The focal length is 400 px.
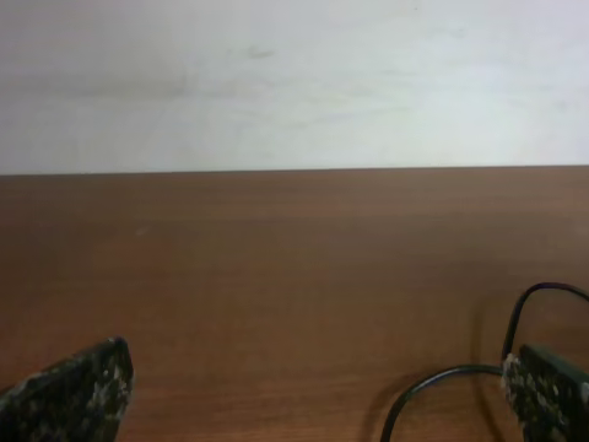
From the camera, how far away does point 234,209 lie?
0.52 m

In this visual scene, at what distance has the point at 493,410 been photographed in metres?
0.26

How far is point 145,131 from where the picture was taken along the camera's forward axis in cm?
60.4

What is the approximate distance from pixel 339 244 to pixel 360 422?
21.1 cm

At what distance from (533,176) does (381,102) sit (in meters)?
0.26

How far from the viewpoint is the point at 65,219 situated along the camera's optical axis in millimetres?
510

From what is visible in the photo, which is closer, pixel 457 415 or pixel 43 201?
pixel 457 415

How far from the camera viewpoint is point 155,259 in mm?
430

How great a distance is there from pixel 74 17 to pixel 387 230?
0.48 metres

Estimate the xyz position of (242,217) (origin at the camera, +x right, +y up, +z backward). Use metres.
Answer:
(-0.063, 0.004, -0.499)

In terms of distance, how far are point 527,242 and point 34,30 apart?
66.5cm

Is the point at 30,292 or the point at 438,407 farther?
the point at 30,292

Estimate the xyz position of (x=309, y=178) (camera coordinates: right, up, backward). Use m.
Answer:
(0.024, 0.063, -0.596)

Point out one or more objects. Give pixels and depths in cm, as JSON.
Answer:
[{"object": "pale wall", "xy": [329, 74], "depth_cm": 55.7}]

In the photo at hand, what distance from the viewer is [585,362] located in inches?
11.26

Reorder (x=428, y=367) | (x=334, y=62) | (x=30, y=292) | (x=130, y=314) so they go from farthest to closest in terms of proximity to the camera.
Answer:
(x=334, y=62)
(x=30, y=292)
(x=130, y=314)
(x=428, y=367)

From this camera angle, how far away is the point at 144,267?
0.42 m

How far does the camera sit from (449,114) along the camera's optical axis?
0.58 m
